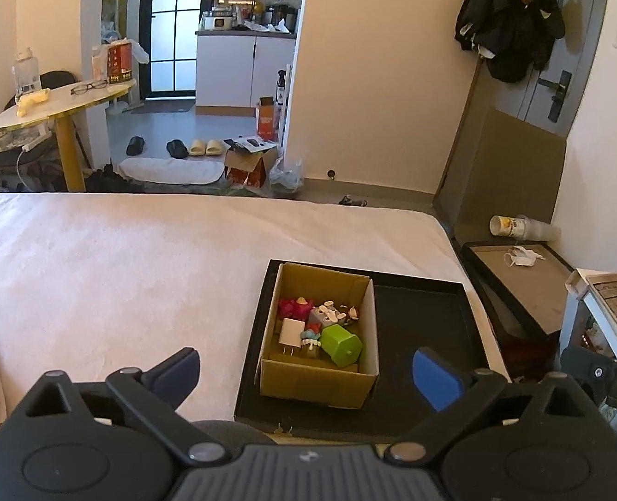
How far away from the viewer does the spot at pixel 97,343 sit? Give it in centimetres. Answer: It's roughly 46.5 cm from the lens.
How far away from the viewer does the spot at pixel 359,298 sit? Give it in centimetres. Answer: It's roughly 55.8 cm from the lens.
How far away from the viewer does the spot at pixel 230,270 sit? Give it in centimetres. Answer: It's roughly 65.0 cm from the lens.
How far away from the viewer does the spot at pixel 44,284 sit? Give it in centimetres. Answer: It's roughly 54.3 cm from the lens.
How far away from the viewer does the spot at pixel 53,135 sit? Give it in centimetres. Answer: It's roughly 120.2 cm from the lens.
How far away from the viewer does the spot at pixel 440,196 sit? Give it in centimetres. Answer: It's roughly 185.0 cm from the lens.
